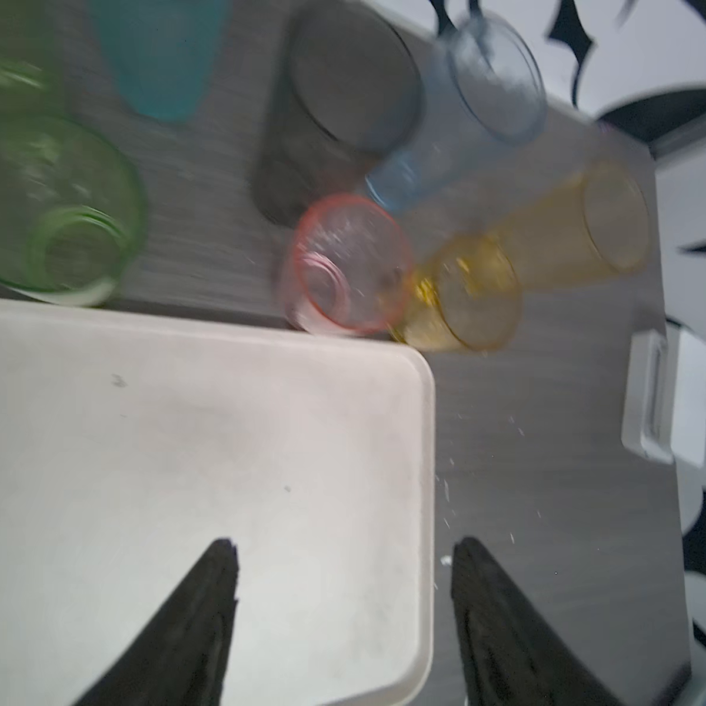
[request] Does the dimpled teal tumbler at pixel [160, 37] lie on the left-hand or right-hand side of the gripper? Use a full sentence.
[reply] To line up with the dimpled teal tumbler at pixel [160, 37], the gripper must shift left.
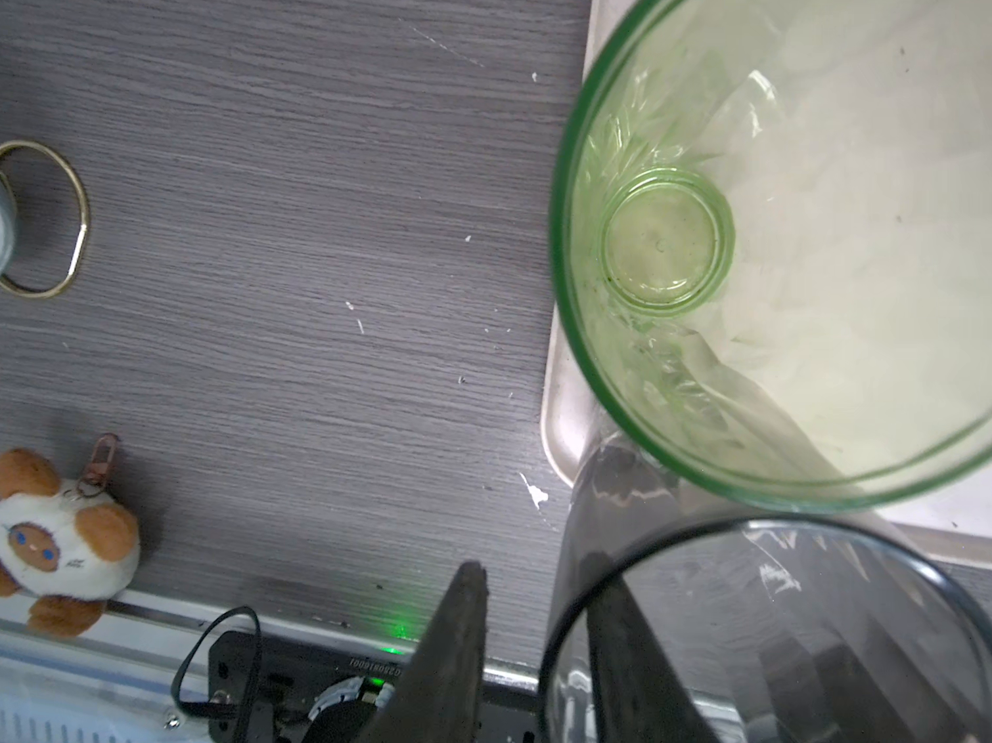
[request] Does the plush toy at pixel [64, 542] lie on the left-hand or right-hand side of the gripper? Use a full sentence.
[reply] To line up with the plush toy at pixel [64, 542], the gripper must shift left.
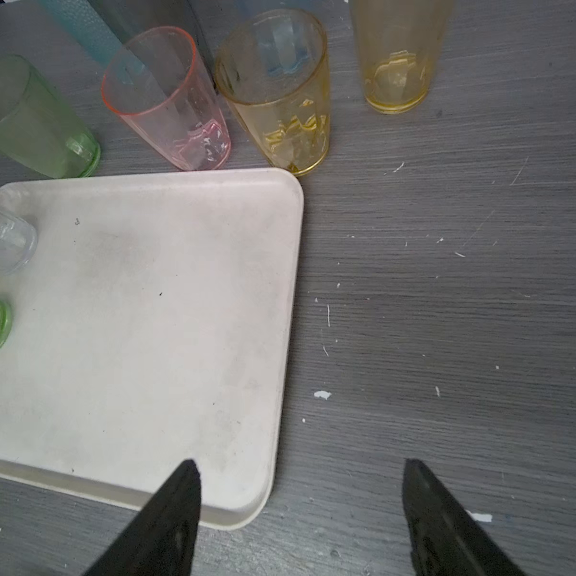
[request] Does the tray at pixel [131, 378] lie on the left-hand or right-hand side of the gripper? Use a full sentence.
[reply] To line up with the tray at pixel [131, 378], the gripper must shift left.
